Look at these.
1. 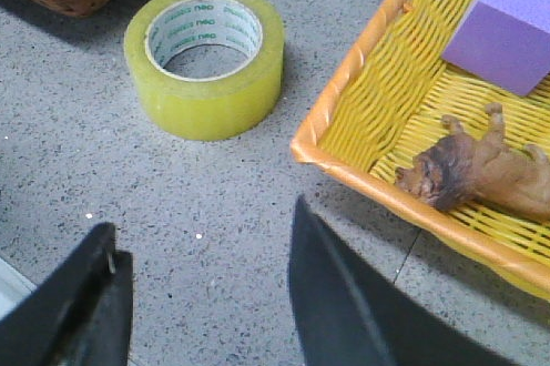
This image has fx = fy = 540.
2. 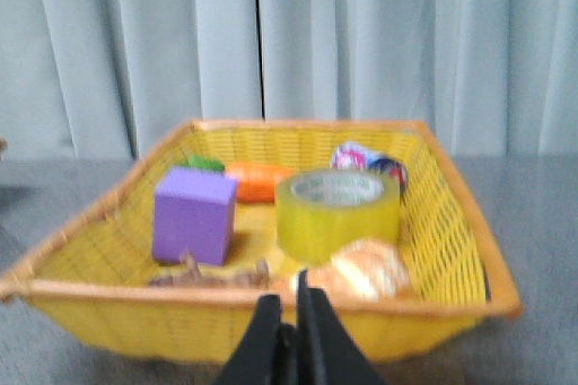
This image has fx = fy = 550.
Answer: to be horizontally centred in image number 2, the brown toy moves right.
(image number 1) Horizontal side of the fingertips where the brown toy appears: right
